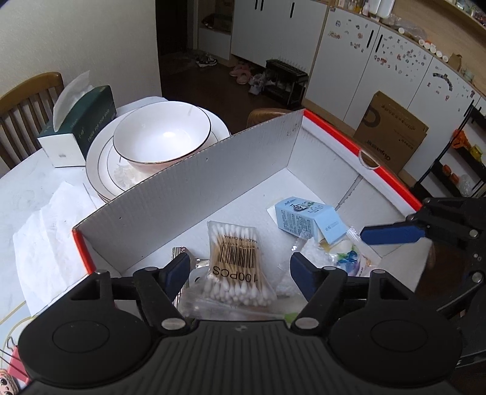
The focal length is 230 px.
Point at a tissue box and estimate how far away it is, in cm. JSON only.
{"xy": [88, 118], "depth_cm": 29.0}
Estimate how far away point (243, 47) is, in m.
1.95
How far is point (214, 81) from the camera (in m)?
2.04
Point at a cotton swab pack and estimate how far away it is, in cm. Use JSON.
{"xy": [238, 263], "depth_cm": 18.0}
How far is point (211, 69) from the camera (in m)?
2.22
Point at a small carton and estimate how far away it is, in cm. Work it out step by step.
Location: (301, 220)
Opposite edges: (306, 239), (314, 201)
Span in pixels = sqrt((314 - 306)**2 + (239 - 201)**2) = 39 px
Actual span ~ 4.3 cm
Depth = focal length * actual span / span in pixels = 230 * 4.3 / 39 = 25.4 cm
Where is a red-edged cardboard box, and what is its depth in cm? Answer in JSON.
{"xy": [188, 194], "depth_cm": 22.4}
